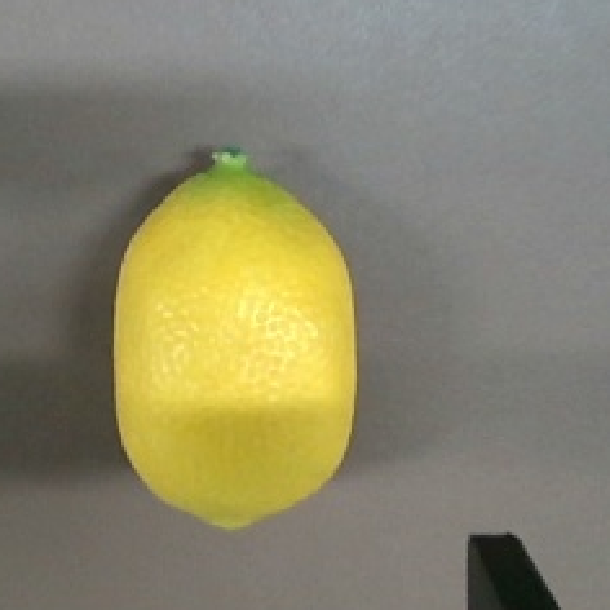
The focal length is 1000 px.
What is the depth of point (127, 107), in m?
0.269
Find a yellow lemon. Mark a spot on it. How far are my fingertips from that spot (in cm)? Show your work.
Where the fingertips would meet: at (175, 551), depth ≈ 16.4 cm
Yellow lemon: at (231, 298), depth ≈ 22.2 cm
Ahead = object depth - fingertip depth = 22.2 - 16.4 = 5.8 cm
Right of the fingertips ≈ 0.9 cm
Down from the fingertips ≈ -3.5 cm
Straight-line distance = sqrt(ahead^2 + right^2 + down^2) = sqrt(5.8^2 + 0.9^2 + (-3.5)^2) = 6.8 cm
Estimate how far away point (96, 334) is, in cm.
27.9
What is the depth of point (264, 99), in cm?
26.9
